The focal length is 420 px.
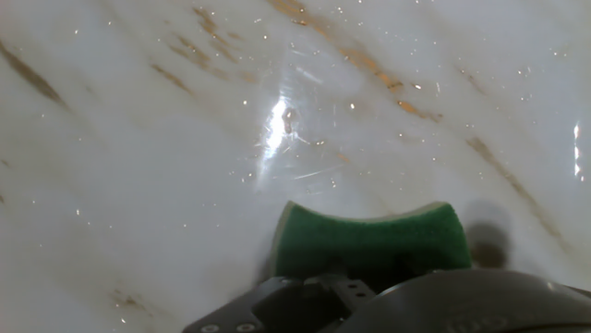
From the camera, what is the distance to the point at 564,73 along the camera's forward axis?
0.243 meters

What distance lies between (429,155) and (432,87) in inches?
1.55

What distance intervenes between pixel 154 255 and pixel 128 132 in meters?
0.070

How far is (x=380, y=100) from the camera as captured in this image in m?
0.239

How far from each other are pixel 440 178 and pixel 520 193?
0.046 meters

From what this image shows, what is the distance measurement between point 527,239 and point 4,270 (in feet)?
0.952

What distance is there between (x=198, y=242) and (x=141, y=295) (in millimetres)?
41

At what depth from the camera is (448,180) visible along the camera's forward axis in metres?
0.237

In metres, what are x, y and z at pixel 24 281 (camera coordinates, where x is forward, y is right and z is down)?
(0.228, -0.151, 0.062)

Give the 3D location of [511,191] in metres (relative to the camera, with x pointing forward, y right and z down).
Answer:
(0.238, 0.119, 0.013)

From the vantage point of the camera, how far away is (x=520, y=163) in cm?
23.9

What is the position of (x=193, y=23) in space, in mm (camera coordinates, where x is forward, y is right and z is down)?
(239, -61, -82)

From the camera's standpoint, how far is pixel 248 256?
9.12 inches

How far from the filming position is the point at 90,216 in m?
0.231

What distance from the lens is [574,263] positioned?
0.236m

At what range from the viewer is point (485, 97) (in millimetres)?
241

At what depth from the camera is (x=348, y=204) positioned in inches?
9.26

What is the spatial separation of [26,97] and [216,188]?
118 millimetres
